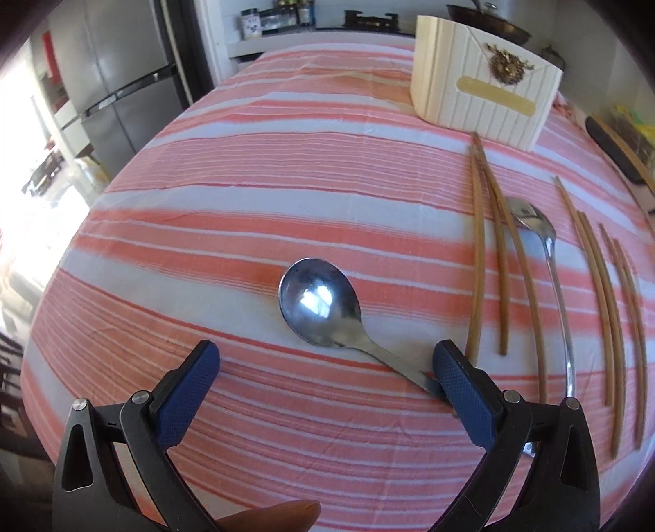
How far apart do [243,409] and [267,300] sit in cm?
5.5

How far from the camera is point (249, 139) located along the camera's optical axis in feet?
0.69

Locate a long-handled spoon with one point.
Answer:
[551,262]

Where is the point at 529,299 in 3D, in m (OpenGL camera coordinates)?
(0.123, -0.017, -0.115)

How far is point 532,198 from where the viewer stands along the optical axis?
0.16 metres

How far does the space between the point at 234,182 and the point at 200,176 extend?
39mm

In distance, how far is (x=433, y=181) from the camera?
6.63 inches

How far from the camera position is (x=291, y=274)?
107mm

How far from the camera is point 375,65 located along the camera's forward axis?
0.35 m

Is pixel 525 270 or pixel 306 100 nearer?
pixel 525 270

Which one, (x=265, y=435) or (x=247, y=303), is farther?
(x=247, y=303)

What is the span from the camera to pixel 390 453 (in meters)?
0.08

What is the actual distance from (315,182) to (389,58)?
48.4 cm

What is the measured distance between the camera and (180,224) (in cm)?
15.8

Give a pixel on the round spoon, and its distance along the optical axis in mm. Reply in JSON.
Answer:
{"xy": [321, 305], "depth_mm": 105}

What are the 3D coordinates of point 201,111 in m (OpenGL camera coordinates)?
(-0.181, 0.233, -0.282)

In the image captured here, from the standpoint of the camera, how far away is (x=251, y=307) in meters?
0.12

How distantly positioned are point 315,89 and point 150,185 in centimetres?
23.4

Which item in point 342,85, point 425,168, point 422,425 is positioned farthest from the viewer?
point 342,85
